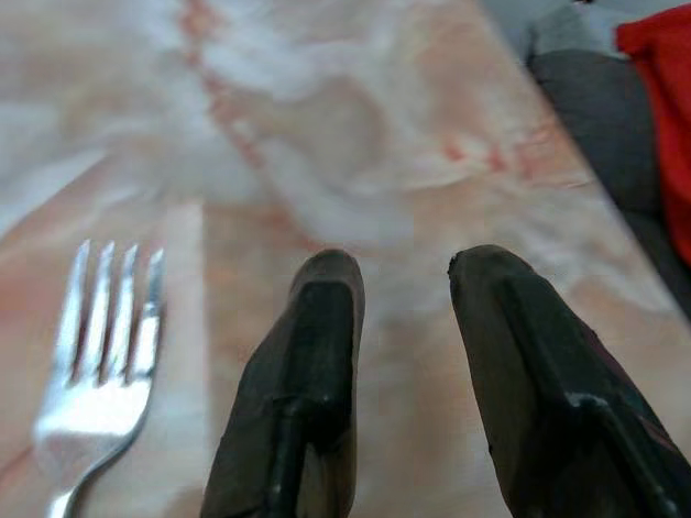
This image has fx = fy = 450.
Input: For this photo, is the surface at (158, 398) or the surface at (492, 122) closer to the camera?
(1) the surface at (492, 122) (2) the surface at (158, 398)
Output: 2
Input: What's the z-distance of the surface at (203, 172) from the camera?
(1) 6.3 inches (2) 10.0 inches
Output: 1
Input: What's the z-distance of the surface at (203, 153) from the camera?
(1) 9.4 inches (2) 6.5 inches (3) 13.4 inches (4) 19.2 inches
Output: 2
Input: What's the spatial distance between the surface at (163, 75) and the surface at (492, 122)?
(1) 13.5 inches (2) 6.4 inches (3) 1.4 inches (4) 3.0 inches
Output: 2
